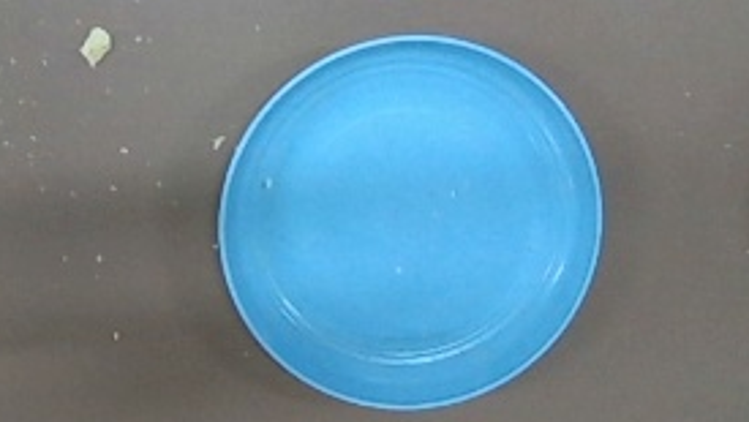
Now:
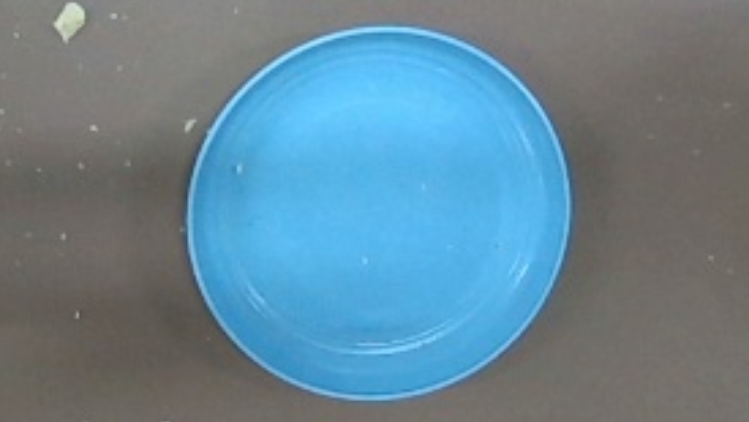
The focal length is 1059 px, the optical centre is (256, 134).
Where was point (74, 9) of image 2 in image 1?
[100, 34]
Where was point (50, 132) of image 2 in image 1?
[81, 156]
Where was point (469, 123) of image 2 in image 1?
[496, 129]
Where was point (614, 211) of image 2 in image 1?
[647, 209]
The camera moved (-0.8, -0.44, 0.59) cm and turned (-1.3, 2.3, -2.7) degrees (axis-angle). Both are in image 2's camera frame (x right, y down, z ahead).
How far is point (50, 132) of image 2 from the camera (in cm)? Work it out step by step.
Match in image 1: (81, 156)
Lens distortion: small
Without the rotation = (81, 156) rotated by (1.3, -2.3, 2.7) degrees = (37, 123)
Shift in x = 37 − 50 = -13 px
Pixels from centre = 37 − 256 = -219 px
Depth = (focal length × move right − pixels from centre × move ahead) / shift = (1059 × (-0.8) − (-219) × 0.59) / (-13) = (-847.2 − (-129.21)) / (-13) = -717.99 / (-13) = 55.2 cm
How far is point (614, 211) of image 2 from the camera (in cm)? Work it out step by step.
Match in image 1: (647, 209)
Lens distortion: small
Without the rotation = (647, 209) rotated by (1.3, -2.3, 2.7) degrees = (596, 201)
Shift in x = 596 − 614 = -18 px
Pixels from centre = 596 − 256 = 340 px
Depth = (focal length × move right − pixels from centre × move ahead) / shift = (1059 × (-0.8) − 340 × 0.59) / (-18) = (-847.2 − 200.6) / (-18) = -1047.8 / (-18) = 58.2 cm
